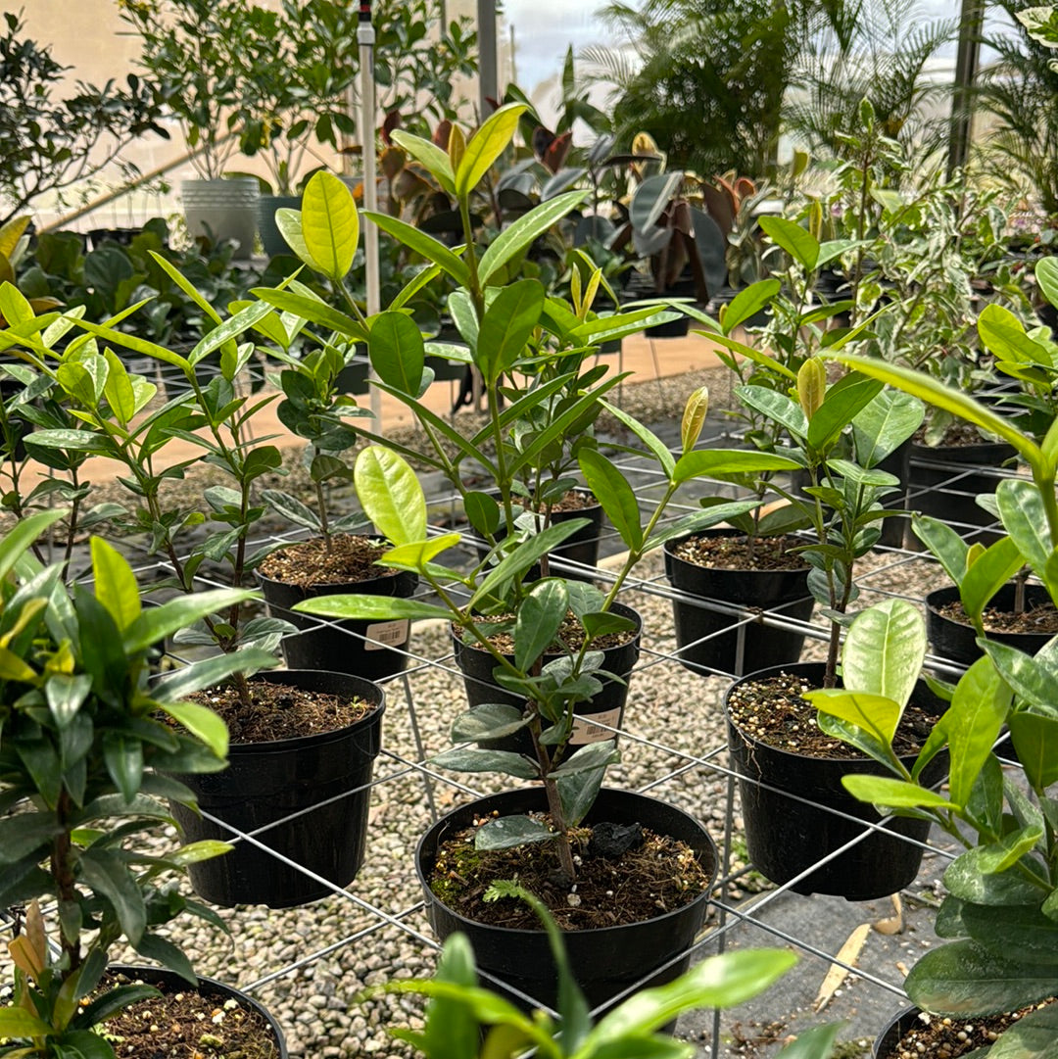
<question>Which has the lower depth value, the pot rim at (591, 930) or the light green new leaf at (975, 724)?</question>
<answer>The light green new leaf</answer>
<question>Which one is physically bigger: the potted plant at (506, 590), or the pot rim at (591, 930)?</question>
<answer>The potted plant</answer>
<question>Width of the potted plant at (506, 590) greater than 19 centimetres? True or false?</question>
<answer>True</answer>
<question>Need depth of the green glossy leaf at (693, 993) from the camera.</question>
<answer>60.5 centimetres</answer>
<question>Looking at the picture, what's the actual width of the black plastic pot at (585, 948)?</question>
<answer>15.8 centimetres</answer>
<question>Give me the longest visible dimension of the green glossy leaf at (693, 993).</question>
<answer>8.2 centimetres</answer>
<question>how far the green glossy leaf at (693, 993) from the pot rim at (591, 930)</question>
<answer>37.9 centimetres</answer>
